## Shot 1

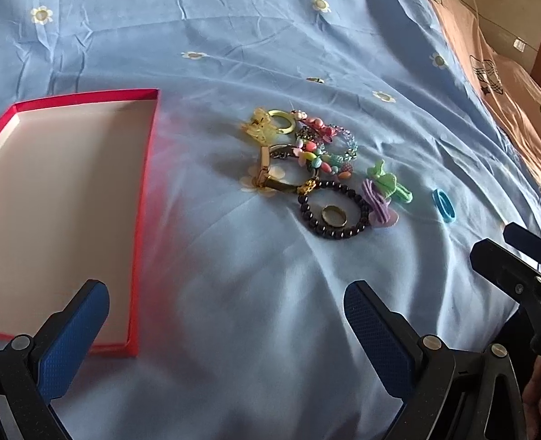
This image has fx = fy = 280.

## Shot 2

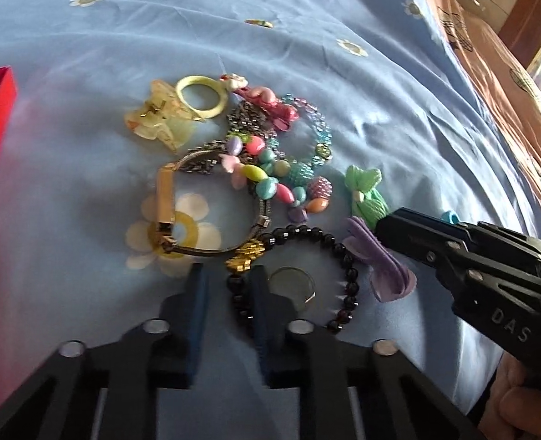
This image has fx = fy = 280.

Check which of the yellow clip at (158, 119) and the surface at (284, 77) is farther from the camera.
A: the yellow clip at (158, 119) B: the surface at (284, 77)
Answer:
B
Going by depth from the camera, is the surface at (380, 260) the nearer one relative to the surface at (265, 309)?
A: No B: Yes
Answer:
A
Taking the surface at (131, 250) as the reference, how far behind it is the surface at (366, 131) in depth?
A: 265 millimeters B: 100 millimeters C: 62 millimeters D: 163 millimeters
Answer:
B
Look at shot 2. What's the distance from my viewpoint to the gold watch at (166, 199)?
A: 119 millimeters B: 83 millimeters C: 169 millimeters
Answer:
A
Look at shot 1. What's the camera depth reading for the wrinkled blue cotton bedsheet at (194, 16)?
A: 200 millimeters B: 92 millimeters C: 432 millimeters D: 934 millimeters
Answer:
C
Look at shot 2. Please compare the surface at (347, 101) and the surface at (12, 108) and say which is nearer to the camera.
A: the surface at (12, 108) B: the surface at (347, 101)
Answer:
A
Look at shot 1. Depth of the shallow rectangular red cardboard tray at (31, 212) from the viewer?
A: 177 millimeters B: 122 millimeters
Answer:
A
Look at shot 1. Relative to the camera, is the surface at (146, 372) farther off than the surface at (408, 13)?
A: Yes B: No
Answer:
B
